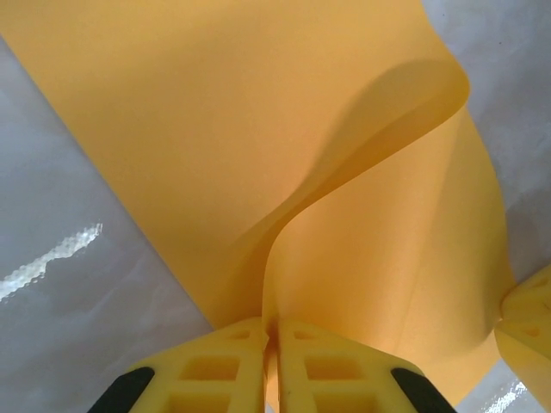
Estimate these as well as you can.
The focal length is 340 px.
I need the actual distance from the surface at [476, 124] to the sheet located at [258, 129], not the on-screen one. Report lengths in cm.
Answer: 7.1 cm.
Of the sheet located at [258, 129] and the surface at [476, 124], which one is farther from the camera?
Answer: The surface at [476, 124].
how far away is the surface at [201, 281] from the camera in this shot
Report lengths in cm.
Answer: 8.7 cm.
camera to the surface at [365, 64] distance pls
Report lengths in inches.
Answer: 3.6 in.
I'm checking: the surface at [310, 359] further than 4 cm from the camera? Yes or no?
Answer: Yes.
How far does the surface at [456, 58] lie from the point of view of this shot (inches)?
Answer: 4.0 in.
